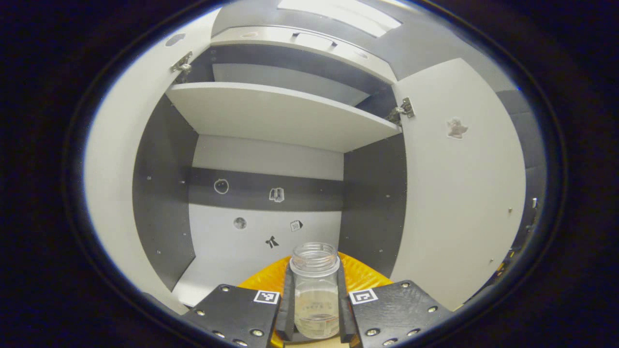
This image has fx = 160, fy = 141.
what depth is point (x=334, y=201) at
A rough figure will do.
51cm

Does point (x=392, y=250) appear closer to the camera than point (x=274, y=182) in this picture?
yes

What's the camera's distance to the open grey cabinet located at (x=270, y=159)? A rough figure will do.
45cm

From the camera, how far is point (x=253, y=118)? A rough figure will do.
29cm

